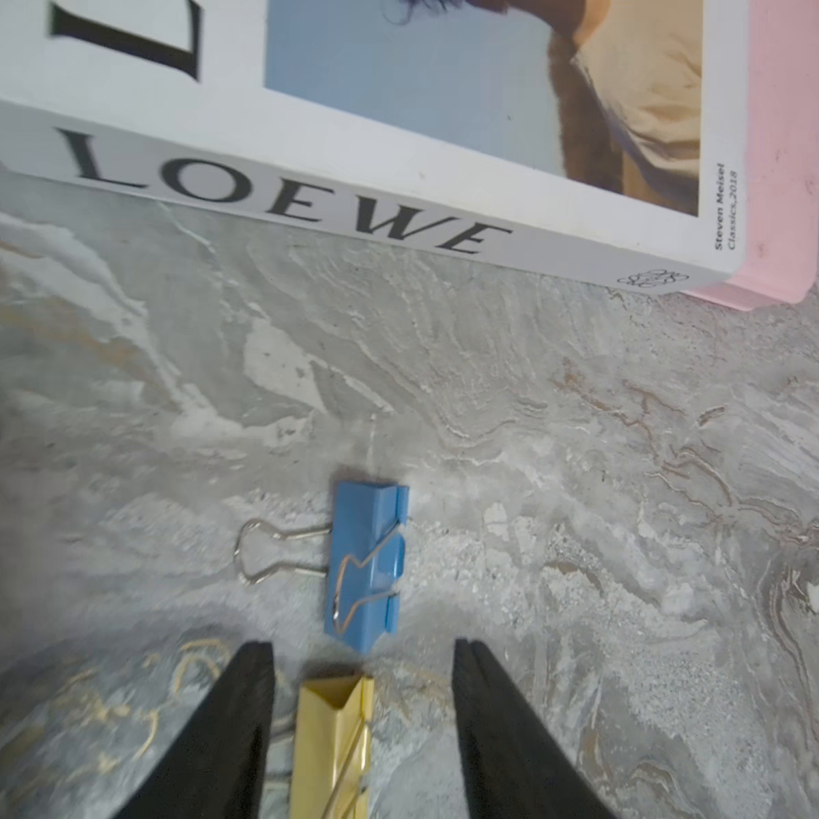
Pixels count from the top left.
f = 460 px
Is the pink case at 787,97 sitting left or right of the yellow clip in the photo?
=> right
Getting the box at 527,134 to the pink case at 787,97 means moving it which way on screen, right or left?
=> right
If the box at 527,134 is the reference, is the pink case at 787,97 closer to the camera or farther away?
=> farther
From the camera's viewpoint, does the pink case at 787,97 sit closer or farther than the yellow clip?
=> farther
